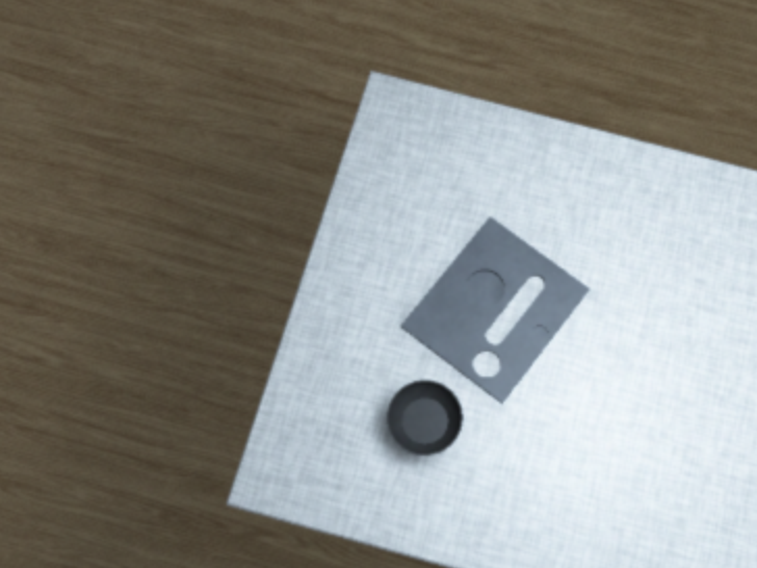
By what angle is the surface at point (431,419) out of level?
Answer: Roughly 0°.
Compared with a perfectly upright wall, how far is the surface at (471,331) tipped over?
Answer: Roughly 90°.
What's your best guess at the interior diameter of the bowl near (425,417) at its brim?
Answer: Roughly 8.2 centimetres.
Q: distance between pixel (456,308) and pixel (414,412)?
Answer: Roughly 12.9 centimetres.
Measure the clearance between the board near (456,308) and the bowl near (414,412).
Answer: Roughly 3.0 centimetres.
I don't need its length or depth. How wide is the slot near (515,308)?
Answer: Roughly 2.1 centimetres.
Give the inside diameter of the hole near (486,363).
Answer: Roughly 3.2 centimetres.
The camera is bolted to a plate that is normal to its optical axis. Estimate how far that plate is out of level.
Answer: Roughly 18°.
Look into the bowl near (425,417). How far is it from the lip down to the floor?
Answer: Roughly 2.3 centimetres.
